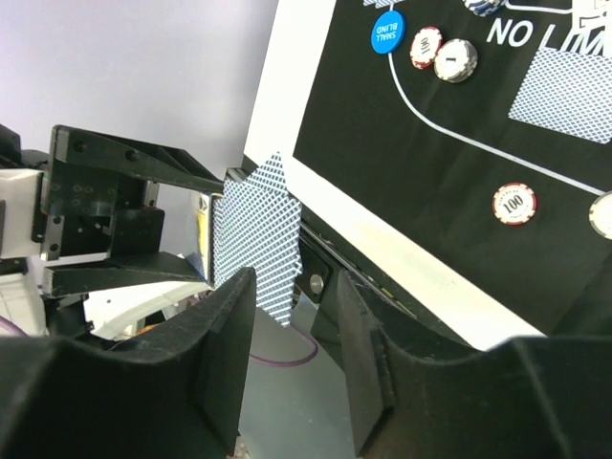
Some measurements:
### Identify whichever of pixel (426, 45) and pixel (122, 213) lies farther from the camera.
pixel (426, 45)

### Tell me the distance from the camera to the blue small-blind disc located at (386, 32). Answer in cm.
46.7

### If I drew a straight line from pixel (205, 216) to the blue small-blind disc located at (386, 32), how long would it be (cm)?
35.6

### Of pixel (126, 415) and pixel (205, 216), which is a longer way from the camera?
pixel (205, 216)

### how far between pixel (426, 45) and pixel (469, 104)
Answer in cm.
8.8

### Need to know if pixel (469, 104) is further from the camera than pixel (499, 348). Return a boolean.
True

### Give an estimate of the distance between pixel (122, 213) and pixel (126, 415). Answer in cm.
27.7

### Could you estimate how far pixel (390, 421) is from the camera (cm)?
6.4

